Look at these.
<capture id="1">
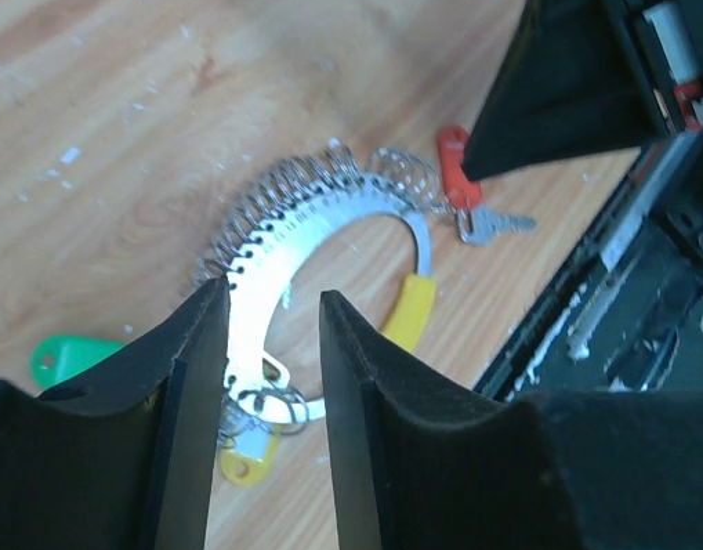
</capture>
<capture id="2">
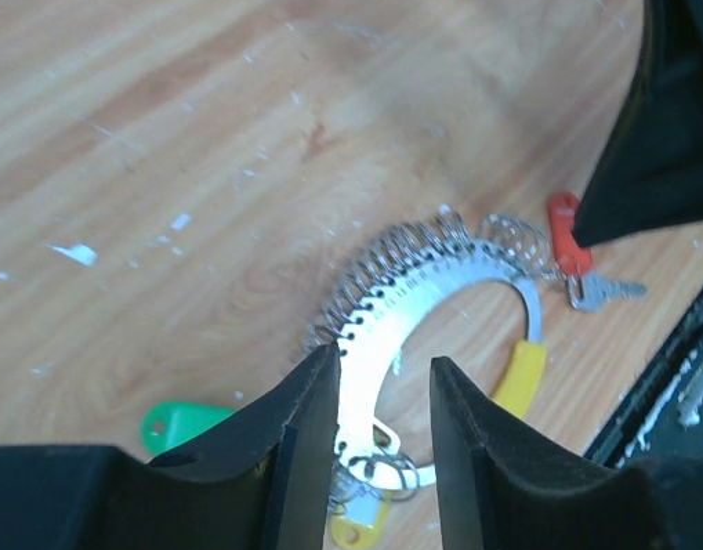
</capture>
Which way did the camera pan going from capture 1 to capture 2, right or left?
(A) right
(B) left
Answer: B
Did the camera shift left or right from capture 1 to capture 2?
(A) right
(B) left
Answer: B
